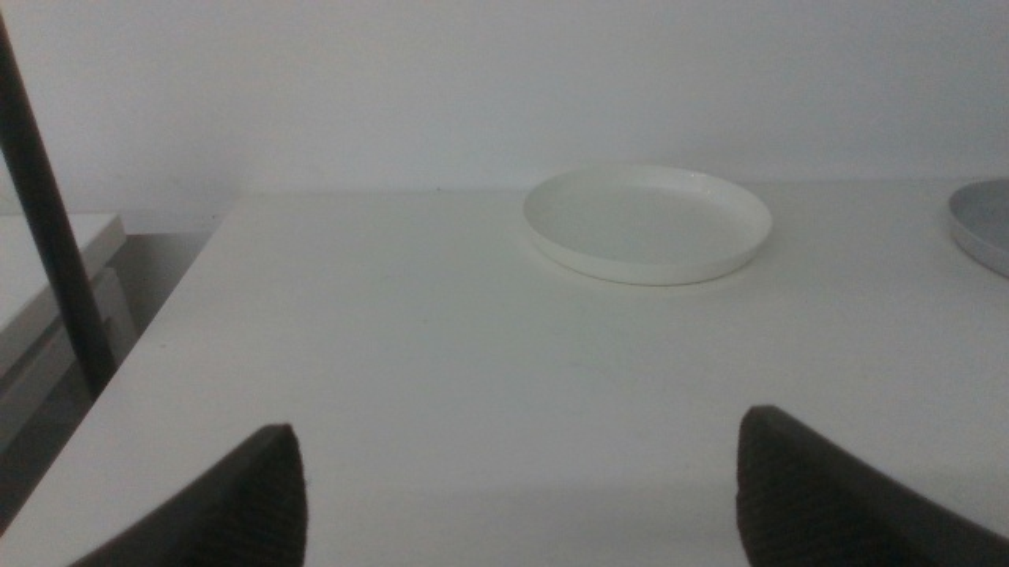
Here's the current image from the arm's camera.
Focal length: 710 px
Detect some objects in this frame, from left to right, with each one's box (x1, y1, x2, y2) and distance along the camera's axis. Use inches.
black metal pole: [0, 13, 115, 398], 14.8 in
white round plate: [523, 165, 773, 285], 22.1 in

